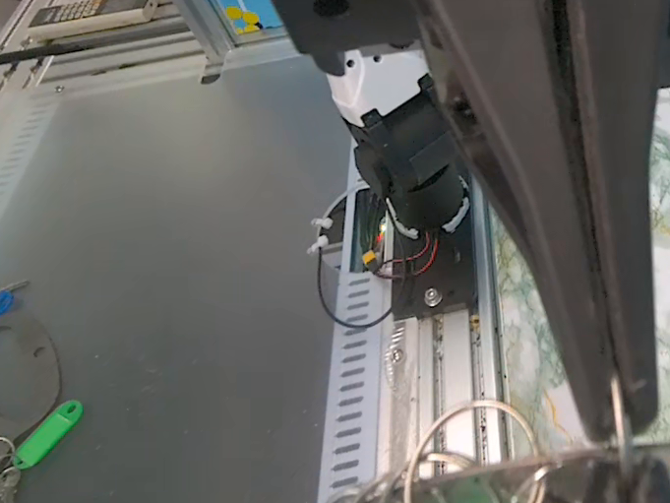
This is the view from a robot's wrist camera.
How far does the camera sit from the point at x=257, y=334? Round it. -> 63 cm
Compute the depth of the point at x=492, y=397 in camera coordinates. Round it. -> 52 cm
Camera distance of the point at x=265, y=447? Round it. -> 57 cm
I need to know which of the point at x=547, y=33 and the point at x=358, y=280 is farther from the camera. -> the point at x=358, y=280
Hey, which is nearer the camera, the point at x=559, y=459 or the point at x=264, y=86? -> the point at x=559, y=459
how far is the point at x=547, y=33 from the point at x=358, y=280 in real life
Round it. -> 53 cm
